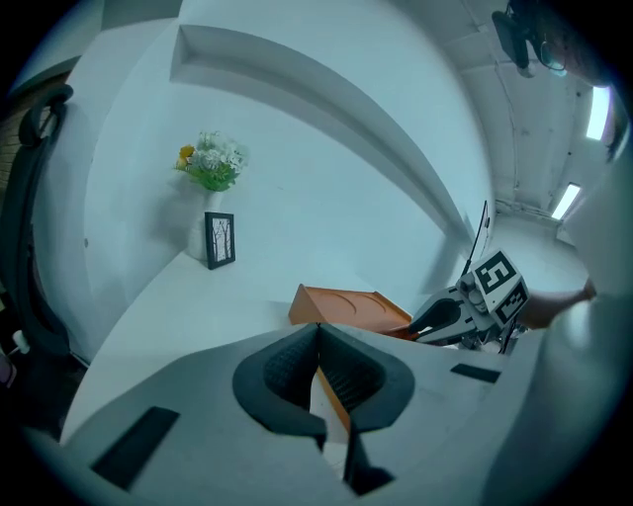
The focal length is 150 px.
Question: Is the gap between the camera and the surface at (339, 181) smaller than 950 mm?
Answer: yes

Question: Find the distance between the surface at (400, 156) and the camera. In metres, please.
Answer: ~0.759 m

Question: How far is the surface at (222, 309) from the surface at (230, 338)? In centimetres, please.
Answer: ~7.8 cm

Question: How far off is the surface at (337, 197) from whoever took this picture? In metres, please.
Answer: ~0.686 m

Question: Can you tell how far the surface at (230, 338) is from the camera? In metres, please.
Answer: ~0.210 m

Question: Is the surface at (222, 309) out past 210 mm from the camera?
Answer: yes

